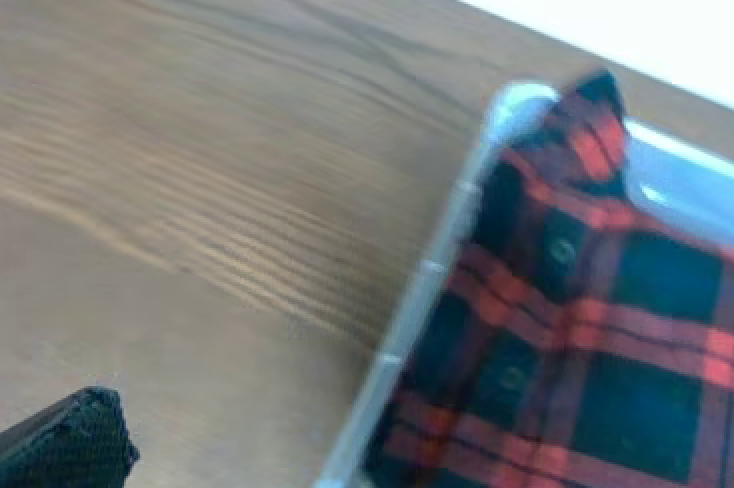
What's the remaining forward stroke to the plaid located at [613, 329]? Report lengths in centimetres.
approx. 18.6 centimetres

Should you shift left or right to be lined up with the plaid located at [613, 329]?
right

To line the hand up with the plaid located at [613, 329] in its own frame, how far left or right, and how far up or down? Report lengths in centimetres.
9.5 centimetres right and 12.9 centimetres down

